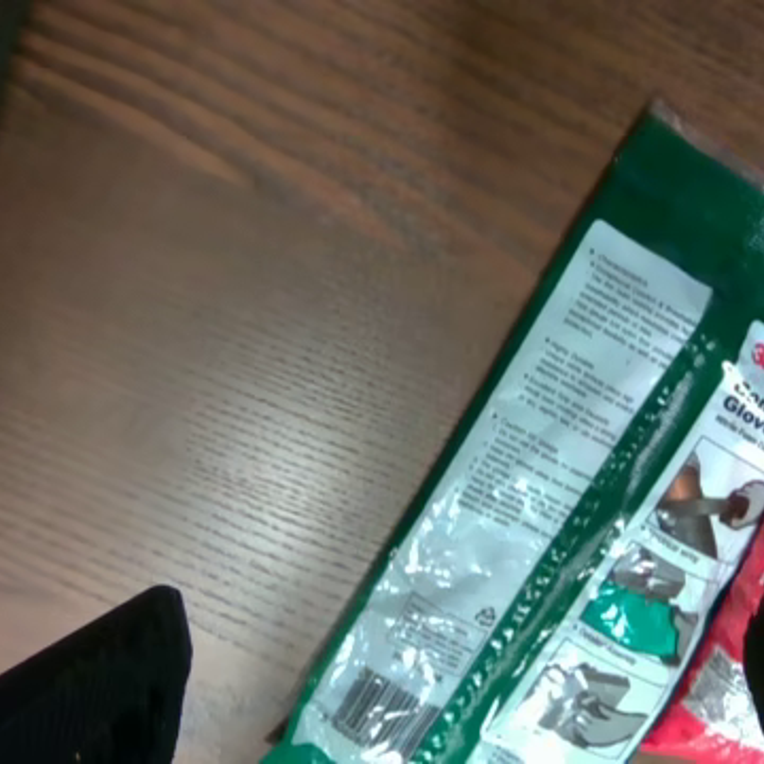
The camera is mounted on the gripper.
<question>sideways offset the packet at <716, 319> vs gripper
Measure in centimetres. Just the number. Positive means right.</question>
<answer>9.2</answer>
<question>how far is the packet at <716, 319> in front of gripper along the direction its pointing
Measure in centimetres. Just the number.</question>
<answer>16.5</answer>
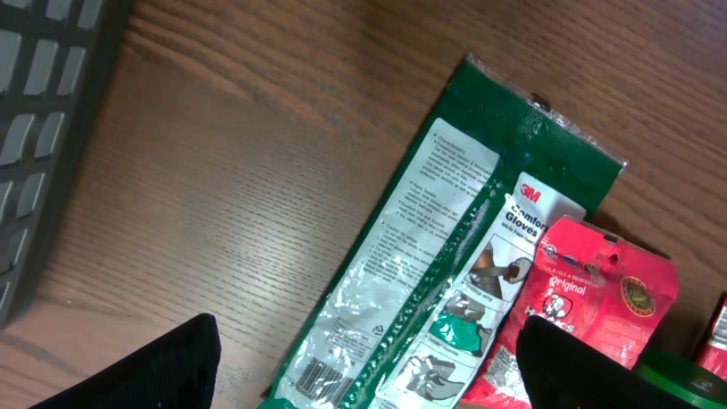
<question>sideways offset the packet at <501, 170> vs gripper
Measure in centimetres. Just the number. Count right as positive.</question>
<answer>9.2</answer>
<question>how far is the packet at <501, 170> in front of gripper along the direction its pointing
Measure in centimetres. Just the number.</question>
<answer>16.5</answer>
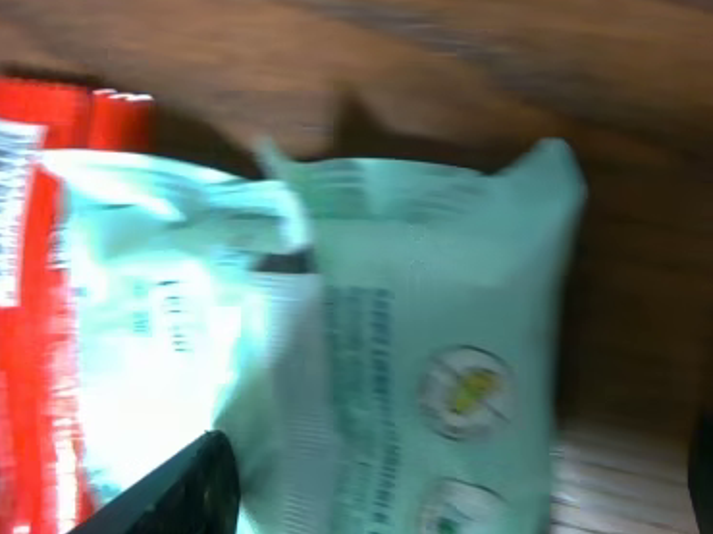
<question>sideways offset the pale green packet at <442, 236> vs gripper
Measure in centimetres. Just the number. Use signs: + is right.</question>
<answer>-0.1</answer>
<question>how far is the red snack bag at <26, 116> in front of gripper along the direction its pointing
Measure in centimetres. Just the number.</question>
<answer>3.5</answer>
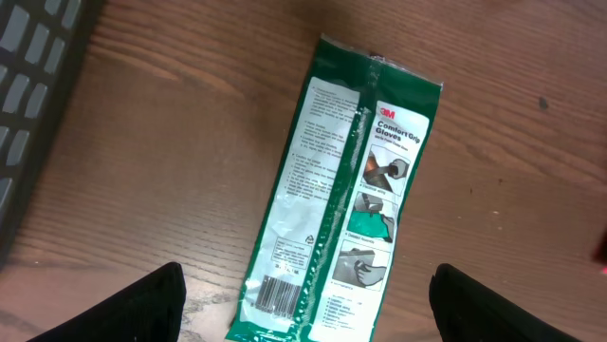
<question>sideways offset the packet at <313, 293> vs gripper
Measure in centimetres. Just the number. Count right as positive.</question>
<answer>0.7</answer>
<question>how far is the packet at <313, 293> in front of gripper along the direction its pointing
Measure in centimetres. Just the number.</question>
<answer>13.7</answer>
